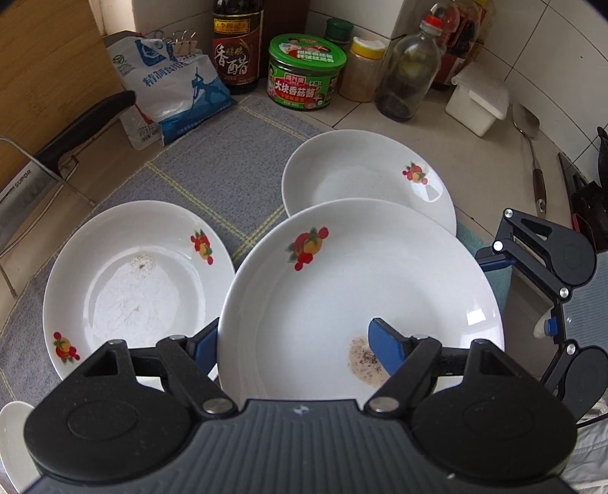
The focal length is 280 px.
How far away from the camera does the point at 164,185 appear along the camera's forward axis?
273mm

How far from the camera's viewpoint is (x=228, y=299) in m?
0.132

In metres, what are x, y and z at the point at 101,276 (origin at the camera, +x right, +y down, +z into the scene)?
(-0.183, 0.020, 0.213)

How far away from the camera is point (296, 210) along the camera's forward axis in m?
0.259

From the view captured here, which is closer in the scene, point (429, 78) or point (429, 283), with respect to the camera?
point (429, 283)

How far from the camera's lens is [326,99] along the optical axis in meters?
0.351

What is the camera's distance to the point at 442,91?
47.0cm

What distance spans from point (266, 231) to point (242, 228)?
0.075ft

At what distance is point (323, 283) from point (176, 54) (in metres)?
0.330

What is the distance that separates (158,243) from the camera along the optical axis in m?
0.234

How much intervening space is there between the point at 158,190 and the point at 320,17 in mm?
377

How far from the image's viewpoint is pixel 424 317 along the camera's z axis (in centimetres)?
17.1

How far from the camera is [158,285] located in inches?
8.78

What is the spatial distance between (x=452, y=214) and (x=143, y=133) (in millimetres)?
376

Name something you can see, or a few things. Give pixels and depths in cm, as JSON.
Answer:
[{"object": "salt bag", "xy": [171, 87], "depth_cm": 26.5}, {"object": "vinegar bottle", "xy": [237, 45], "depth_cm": 28.2}, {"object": "green tin", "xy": [304, 75], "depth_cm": 30.2}]

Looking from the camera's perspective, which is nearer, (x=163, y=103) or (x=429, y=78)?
(x=163, y=103)

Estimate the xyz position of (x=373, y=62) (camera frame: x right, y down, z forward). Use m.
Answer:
(0.104, -0.274, 0.325)

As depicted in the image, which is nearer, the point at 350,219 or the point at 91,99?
the point at 350,219
